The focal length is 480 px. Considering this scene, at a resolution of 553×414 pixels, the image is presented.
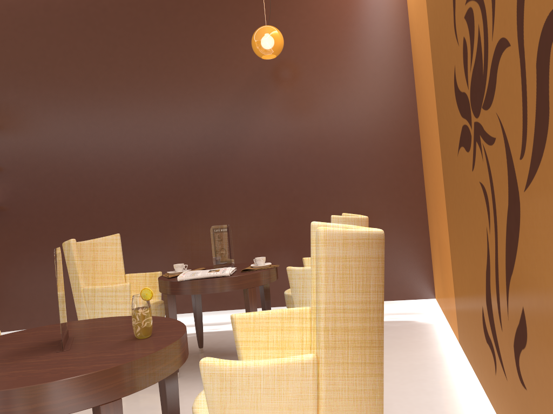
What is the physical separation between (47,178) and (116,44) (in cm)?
159

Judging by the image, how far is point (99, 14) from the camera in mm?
5101

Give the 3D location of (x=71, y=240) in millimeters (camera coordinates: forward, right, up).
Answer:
(3308, -1419, -229)

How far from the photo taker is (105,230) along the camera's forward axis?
5.07 m

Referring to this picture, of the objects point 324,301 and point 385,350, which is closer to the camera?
point 324,301

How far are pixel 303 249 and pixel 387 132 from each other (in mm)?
1437

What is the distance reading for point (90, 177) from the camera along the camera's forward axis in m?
5.07

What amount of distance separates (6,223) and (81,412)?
2.90 meters

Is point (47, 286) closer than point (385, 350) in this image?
No

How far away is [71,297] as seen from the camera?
5032mm

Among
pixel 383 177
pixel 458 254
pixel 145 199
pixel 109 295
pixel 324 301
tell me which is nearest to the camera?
pixel 324 301

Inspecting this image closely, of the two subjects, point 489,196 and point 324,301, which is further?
point 489,196

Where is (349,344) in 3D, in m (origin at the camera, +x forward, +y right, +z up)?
(1.31, 0.20, -0.38)

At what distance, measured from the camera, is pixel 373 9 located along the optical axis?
187 inches

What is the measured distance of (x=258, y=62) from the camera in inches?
195

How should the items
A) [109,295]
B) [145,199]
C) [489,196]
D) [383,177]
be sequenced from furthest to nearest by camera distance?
[145,199]
[383,177]
[109,295]
[489,196]

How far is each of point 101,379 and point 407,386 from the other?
1.98 meters

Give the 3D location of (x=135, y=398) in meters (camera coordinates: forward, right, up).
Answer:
(2.96, -0.87, -1.19)

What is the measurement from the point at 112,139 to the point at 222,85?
1309mm

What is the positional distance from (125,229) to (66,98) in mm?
1522

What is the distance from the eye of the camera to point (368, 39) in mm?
4755

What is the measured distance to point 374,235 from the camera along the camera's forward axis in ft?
4.53

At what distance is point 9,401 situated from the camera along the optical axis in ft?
4.00
